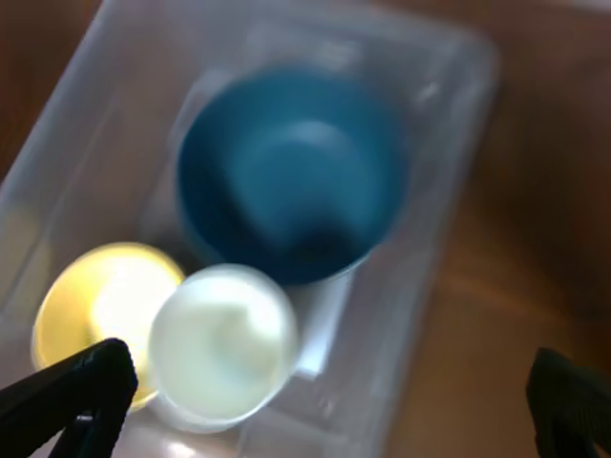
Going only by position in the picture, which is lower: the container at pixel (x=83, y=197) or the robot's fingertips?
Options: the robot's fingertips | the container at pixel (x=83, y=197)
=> the robot's fingertips
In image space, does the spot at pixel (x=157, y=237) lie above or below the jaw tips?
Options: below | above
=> above
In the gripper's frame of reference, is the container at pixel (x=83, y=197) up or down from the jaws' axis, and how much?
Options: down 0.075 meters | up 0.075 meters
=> down 0.075 meters
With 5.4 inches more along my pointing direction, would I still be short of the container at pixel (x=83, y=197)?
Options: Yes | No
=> Yes
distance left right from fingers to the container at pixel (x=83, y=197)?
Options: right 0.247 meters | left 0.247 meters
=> left 0.247 meters
